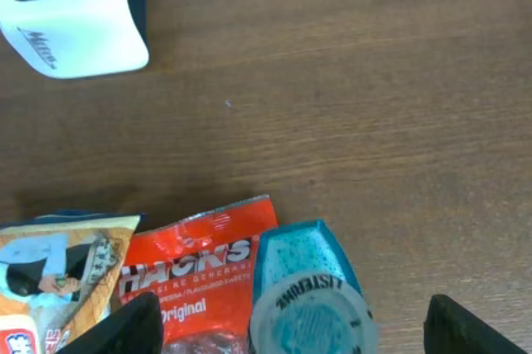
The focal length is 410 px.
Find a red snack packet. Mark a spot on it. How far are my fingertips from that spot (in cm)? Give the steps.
Where the fingertips would meet: at (290, 315), depth ≈ 9.5 cm
Red snack packet: at (188, 263), depth ≈ 24.9 cm
Ahead = object depth − fingertip depth = 24.9 − 9.5 = 15.4 cm
Right of the fingertips ≈ -6.2 cm
Down from the fingertips ≈ 2.5 cm
Total distance = √(ahead² + right² + down²) = √(15.4² + (-6.2)² + 2.5²) = 16.8 cm
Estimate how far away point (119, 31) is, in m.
0.280
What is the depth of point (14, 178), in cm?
30.4
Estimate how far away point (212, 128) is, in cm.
30.7
